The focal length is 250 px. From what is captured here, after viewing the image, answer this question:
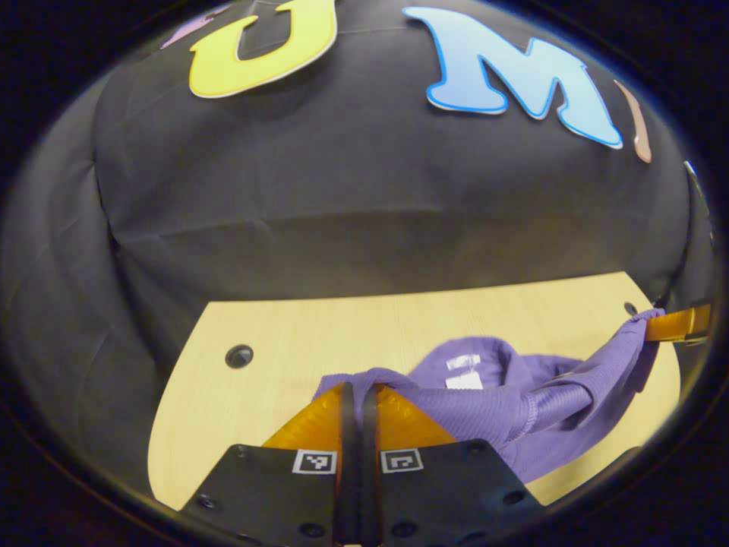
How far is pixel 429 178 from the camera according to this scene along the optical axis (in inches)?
13.30

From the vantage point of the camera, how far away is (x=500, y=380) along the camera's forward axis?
0.284 m

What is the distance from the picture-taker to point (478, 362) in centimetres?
31.4

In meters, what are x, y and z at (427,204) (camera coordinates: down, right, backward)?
(-0.125, 0.102, -0.366)

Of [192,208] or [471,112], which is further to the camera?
[192,208]

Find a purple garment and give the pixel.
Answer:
(517, 410)

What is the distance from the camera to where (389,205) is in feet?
1.234

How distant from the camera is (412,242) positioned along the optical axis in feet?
1.360

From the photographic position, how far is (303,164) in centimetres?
35.0

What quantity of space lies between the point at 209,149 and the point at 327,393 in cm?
49.4

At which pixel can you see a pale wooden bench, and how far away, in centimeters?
(297, 342), 41.6 centimeters

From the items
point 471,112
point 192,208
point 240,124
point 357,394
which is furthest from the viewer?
point 192,208

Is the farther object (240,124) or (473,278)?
(473,278)

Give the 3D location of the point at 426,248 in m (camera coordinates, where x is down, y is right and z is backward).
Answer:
(-0.051, 0.110, -0.418)

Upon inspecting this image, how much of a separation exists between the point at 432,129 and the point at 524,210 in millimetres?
217

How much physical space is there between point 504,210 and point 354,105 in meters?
0.307

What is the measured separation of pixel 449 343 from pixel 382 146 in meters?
0.352

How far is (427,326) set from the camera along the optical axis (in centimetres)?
42.4

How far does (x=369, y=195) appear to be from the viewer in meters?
0.370
